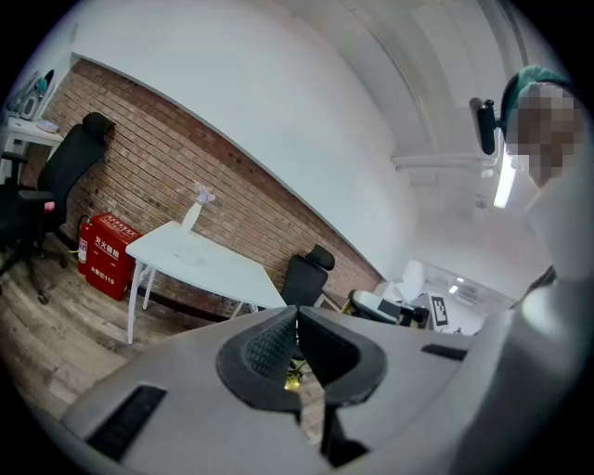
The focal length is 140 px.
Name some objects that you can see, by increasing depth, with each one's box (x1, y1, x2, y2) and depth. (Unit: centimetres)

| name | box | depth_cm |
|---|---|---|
| white vase | [174, 202, 203, 265] | 60.8 |
| purple flower | [195, 184, 215, 205] | 77.5 |
| black office chair | [281, 244, 335, 360] | 140.2 |

